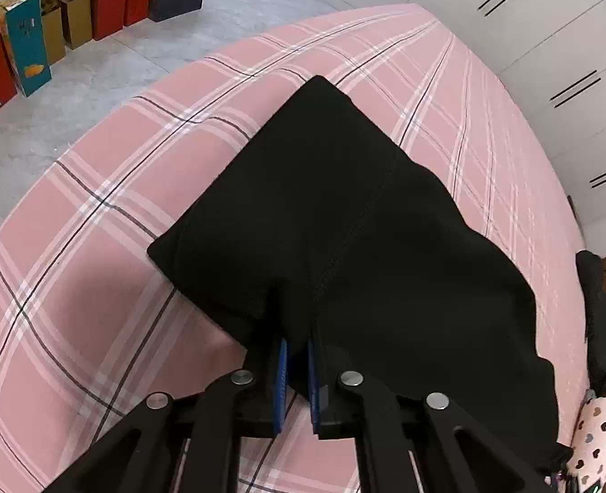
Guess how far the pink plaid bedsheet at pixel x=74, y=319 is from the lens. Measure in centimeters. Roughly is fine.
10
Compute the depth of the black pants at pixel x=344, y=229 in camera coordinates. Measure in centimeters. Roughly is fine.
16
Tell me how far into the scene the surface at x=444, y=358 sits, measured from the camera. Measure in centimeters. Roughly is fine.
17
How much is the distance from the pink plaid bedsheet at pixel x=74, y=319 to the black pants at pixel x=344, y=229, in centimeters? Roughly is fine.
16
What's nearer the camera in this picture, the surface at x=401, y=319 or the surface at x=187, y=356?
surface at x=187, y=356
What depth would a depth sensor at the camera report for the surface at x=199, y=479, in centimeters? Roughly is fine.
4
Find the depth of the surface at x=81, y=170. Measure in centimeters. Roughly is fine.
13
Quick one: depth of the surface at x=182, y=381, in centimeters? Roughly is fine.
12
